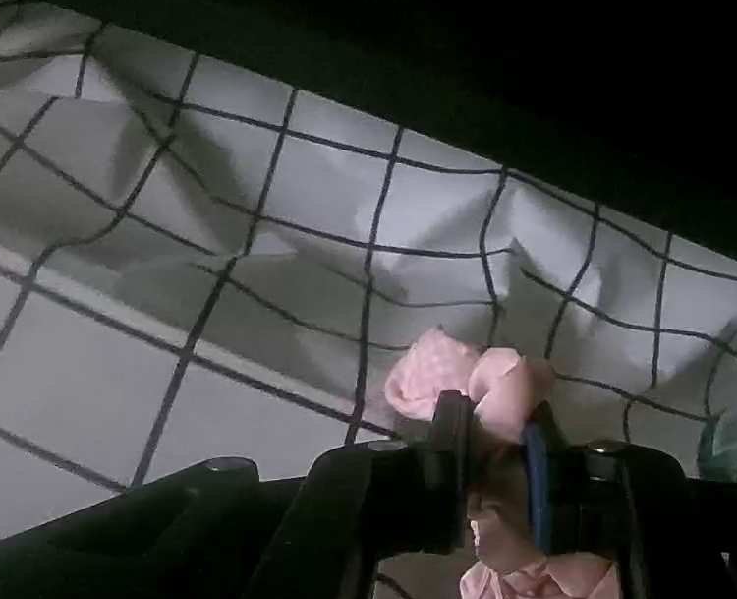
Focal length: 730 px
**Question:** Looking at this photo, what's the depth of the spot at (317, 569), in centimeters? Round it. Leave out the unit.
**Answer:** 7

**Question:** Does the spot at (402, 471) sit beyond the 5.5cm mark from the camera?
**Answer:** yep

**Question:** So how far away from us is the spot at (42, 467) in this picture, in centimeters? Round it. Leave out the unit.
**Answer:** 17

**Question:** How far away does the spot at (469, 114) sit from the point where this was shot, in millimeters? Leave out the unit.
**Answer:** 222

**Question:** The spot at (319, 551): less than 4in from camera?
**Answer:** yep

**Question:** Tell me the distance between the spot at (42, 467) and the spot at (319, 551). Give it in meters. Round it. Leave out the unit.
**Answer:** 0.12

